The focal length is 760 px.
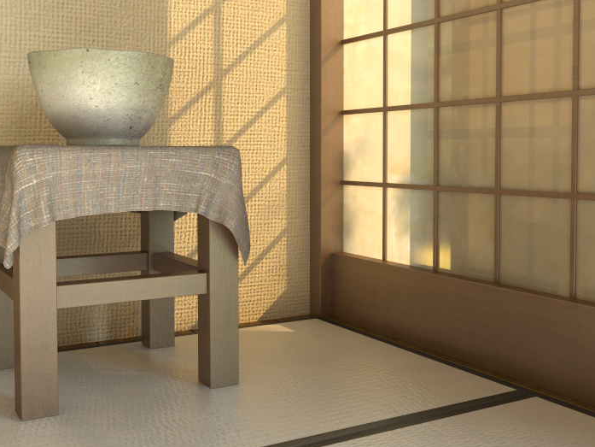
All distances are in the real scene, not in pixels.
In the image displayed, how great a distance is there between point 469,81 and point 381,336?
2.80ft

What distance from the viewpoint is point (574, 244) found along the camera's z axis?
1.84 metres

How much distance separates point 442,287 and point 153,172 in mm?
936

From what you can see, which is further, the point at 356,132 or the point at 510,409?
the point at 356,132

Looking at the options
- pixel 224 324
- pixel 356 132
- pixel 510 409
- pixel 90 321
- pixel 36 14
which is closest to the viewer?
pixel 510 409

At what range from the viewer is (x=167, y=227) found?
2.25 meters

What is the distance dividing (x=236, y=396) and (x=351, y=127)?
1166 millimetres

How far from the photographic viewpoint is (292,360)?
213 centimetres

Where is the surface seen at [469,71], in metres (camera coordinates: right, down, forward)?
(0.49, -0.43, 2.13)

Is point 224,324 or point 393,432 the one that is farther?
point 224,324

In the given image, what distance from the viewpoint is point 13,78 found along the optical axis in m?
2.20

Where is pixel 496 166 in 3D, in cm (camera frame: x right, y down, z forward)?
(54, -16, 205)

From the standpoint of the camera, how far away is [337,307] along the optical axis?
2.70 metres

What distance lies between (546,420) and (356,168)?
1207 mm

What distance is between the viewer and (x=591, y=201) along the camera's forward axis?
1.80m

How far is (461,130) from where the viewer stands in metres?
2.17

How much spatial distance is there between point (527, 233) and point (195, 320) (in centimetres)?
114

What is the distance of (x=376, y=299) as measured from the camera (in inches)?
98.0

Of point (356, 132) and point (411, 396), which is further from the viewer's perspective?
point (356, 132)

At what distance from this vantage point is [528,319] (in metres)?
1.93

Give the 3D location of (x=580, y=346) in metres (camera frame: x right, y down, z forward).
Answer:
(0.67, 0.29, 1.79)

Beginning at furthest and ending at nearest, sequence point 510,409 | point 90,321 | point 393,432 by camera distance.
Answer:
point 90,321
point 510,409
point 393,432

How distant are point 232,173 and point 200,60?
78cm
